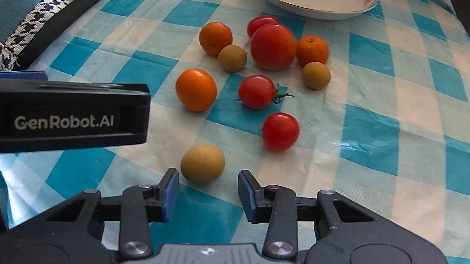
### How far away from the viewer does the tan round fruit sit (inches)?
~6.0 inches.

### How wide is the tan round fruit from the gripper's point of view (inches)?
~1.2 inches.

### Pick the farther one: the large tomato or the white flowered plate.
The white flowered plate.

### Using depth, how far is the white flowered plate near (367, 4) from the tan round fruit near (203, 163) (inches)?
~10.8 inches.

